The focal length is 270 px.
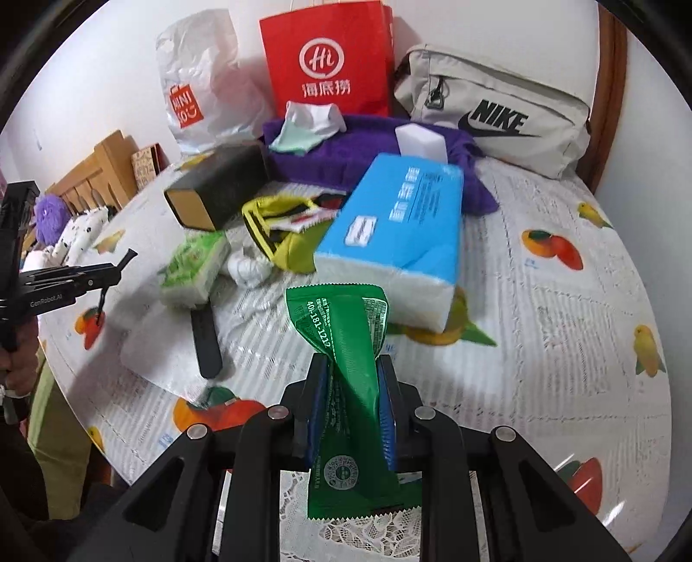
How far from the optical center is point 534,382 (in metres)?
0.148

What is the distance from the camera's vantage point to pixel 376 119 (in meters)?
0.401

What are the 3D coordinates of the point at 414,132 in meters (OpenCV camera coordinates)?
(0.079, -0.199, 0.282)

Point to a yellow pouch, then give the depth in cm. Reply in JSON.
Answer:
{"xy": [286, 238], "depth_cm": 21.5}

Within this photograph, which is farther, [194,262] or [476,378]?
[194,262]

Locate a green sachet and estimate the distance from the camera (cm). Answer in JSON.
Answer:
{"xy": [346, 346], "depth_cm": 11.2}

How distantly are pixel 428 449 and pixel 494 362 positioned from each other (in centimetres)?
12.8

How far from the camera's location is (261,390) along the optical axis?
16.3cm

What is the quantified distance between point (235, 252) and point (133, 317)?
5.28 inches

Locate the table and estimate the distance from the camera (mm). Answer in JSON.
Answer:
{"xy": [541, 311], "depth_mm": 183}

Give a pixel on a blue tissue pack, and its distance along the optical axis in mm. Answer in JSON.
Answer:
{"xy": [398, 234], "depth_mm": 161}

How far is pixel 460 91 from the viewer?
30.7 cm

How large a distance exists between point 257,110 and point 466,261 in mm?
502

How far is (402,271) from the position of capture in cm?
14.8

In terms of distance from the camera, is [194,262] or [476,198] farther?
[476,198]

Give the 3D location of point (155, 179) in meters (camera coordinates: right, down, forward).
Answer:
(-0.440, -0.256, 0.437)

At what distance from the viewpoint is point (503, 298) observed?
0.641 feet

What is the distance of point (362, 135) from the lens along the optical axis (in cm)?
41.4

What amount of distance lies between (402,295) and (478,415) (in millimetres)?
92

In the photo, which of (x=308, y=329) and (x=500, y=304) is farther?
(x=500, y=304)

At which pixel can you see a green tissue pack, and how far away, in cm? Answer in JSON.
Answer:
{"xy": [195, 268], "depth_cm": 19.3}

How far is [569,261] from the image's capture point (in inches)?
8.46
